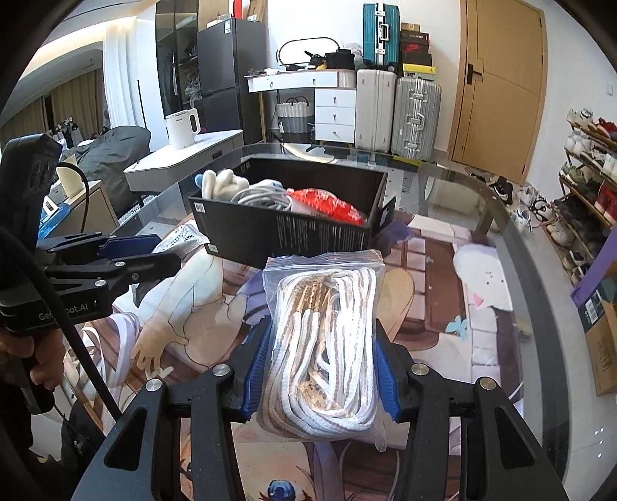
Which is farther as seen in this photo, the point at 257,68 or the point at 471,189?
the point at 257,68

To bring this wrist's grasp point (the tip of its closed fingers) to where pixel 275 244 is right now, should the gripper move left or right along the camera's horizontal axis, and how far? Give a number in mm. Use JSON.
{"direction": "left", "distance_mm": 39}

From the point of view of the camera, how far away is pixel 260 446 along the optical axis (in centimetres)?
11.8

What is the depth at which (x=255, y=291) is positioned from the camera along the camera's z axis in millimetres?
213

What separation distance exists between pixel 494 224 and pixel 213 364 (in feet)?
1.42

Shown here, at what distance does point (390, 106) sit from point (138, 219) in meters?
1.79

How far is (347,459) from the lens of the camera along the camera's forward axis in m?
0.11

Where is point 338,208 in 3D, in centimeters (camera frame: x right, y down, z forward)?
(1.3, -4.3, 16.9)

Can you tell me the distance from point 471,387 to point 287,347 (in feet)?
0.26

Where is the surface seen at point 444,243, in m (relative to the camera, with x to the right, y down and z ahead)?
(0.158, -0.030, 0.270)

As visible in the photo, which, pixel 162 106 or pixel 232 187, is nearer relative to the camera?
pixel 232 187

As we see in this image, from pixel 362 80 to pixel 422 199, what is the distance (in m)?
1.64

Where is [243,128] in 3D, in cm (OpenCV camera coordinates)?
(-74.8, -133.9, 192.4)

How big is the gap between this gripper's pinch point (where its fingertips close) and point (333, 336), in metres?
0.03

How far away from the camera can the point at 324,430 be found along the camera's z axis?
0.251 feet

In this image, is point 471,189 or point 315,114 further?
point 315,114

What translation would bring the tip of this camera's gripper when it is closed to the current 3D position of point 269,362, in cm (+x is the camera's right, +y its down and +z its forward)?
(-2.4, 0.7, -3.0)

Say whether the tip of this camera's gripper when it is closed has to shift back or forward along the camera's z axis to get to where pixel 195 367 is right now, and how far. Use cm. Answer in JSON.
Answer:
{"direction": "forward", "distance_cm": 2.7}

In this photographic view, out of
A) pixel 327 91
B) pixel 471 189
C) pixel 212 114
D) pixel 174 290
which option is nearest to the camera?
pixel 174 290

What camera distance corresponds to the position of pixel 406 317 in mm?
193

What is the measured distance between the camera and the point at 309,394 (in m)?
0.09

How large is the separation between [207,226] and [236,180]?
5.5 centimetres

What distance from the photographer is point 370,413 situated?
0.08m

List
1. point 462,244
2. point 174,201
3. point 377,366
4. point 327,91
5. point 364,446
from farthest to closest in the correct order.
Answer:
point 327,91 > point 174,201 > point 462,244 > point 364,446 > point 377,366

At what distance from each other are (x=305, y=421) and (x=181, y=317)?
0.16 meters

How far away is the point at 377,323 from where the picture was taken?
110 mm

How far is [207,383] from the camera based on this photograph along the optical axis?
0.216 feet
